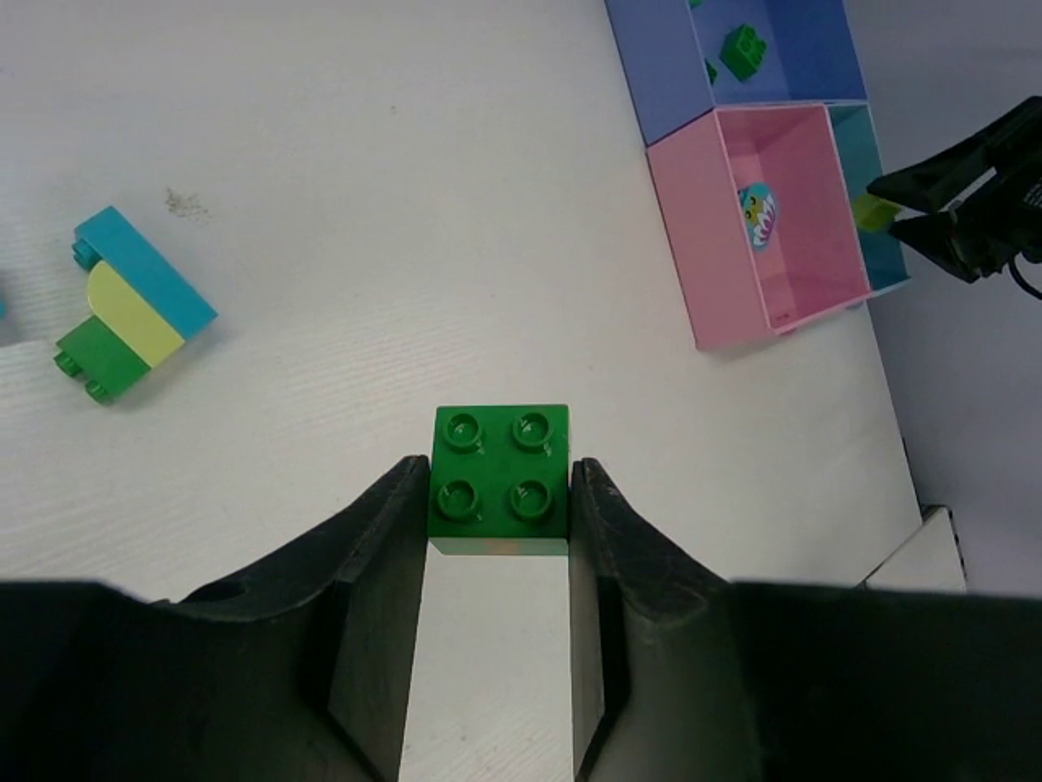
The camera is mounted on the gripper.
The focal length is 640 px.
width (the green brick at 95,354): 2 centimeters.
